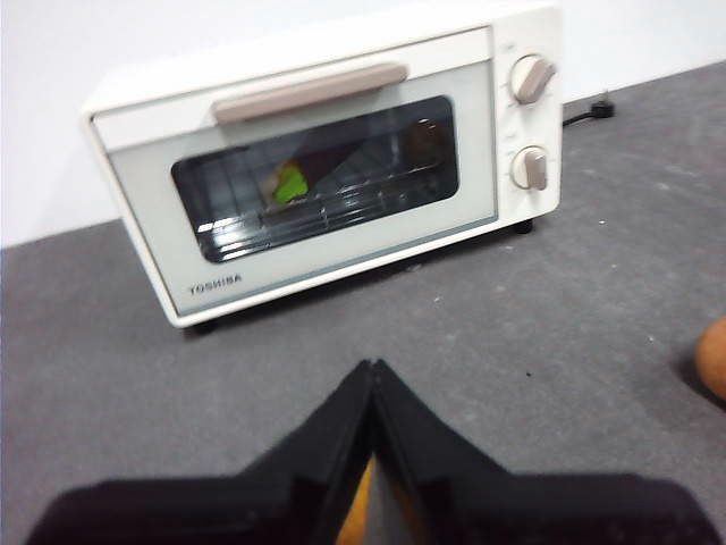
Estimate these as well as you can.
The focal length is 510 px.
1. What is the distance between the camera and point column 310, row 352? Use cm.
Around 40.7 cm.
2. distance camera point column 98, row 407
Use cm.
Around 39.3 cm.
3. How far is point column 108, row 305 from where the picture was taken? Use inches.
Around 20.5 in.
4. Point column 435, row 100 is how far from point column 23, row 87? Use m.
Around 0.538 m.
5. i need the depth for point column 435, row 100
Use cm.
Around 40.1 cm.
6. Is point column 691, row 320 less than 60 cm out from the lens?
Yes.
